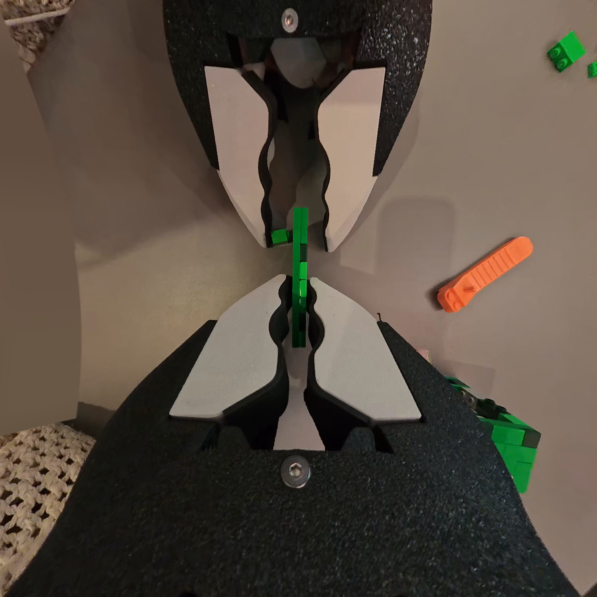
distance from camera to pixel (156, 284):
0.178 metres
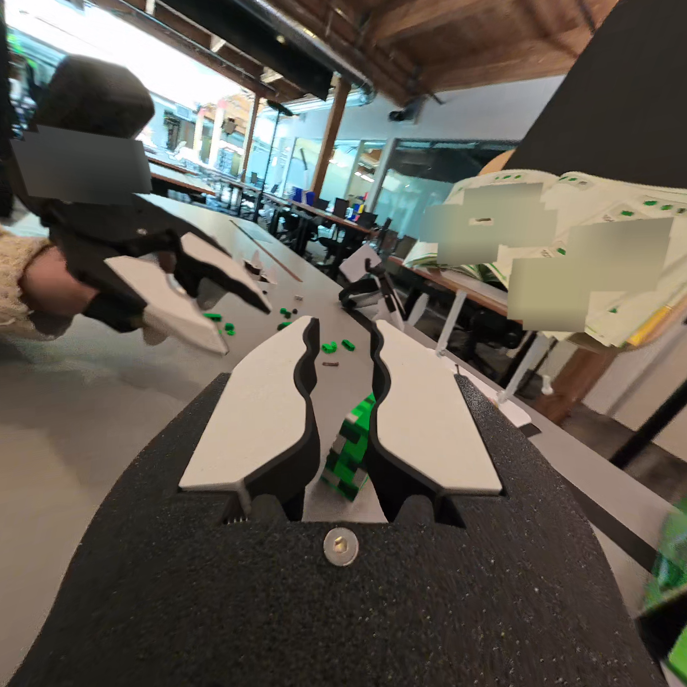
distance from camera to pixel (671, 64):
0.360 metres
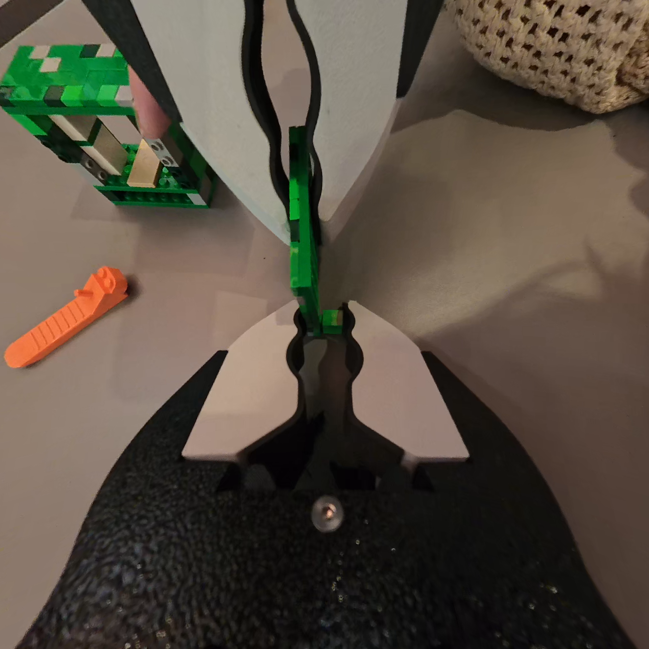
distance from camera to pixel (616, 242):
0.147 metres
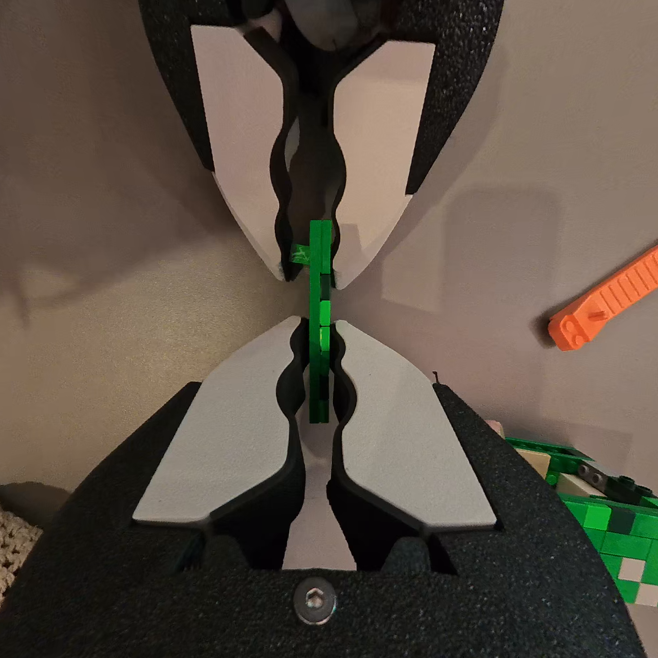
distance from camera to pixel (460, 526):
0.061 metres
